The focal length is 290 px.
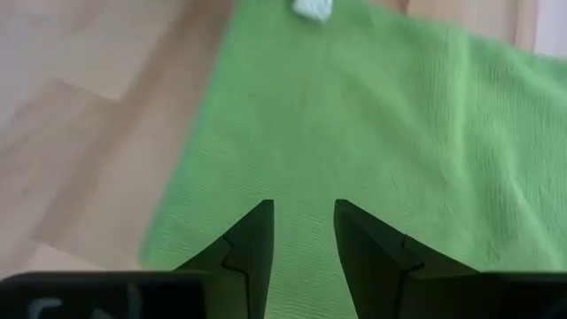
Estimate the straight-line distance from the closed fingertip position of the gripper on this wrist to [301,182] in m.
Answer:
0.047

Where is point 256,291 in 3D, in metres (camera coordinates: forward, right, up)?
(0.070, -0.006, -0.032)

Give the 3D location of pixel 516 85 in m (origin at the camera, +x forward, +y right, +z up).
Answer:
(0.186, 0.153, 0.050)

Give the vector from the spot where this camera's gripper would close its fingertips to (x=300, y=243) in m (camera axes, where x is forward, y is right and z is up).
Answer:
(0.037, -0.001, -0.023)

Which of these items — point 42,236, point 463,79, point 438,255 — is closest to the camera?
point 438,255

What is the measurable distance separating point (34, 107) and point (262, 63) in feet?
0.425

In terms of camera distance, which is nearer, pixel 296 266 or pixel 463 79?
pixel 296 266

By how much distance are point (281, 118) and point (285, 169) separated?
3.1 centimetres

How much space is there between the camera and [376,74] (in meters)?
0.180

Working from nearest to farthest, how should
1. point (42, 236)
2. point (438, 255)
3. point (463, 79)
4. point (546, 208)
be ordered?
point (438, 255) < point (42, 236) < point (546, 208) < point (463, 79)

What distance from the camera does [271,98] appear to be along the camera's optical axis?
0.554 feet

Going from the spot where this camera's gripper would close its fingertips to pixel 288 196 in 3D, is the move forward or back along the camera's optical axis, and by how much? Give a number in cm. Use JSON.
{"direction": "forward", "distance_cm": 4.4}

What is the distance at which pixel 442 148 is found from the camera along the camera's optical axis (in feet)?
0.551

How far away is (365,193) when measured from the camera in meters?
0.156

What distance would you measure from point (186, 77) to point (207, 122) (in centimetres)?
3.2

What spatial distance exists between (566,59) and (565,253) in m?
0.133

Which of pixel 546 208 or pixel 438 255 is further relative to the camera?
pixel 546 208

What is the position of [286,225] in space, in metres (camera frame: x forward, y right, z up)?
(0.148, 0.002, -0.033)

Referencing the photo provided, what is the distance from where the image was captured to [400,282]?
0.061 meters

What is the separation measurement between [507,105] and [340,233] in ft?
0.524

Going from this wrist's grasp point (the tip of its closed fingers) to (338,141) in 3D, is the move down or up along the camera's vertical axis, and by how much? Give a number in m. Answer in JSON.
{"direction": "up", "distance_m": 0.030}

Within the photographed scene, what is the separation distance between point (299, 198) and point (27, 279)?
125 mm

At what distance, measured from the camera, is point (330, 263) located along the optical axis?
14.4cm

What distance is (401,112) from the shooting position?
173 mm

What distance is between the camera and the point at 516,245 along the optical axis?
15.4 cm

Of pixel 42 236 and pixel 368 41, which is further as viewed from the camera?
pixel 368 41

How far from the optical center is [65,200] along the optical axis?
14.3cm
